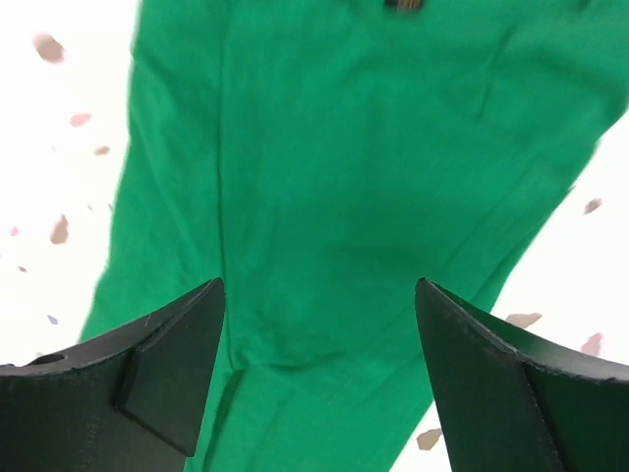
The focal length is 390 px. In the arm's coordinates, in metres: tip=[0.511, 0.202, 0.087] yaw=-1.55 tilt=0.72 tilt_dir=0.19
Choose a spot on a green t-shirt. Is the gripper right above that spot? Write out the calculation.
Green t-shirt: at (332, 152)
Where the gripper would land: (337, 255)
Offset right in the image ≈ -0.002 m
Offset up in the image ≈ 0.055 m
Image right, in the arm's axes = (cos(yaw), sin(yaw)) = (cos(-1.55), sin(-1.55)) = (0.021, -1.000)
Image up, in the arm's axes = (-sin(yaw), cos(yaw)) = (1.000, 0.021)
Move = offset right × image right + offset up × image up = -0.002 × (0.021, -1.000) + 0.055 × (1.000, 0.021) = (0.055, 0.003) m
New position = tip + move = (0.511, 0.202) + (0.055, 0.003) = (0.566, 0.205) m
Length of the move = √(0.055² + 0.003²) = 0.055 m
Lined up (within 0.02 m)? 0.055 ≥ 0.02, so no
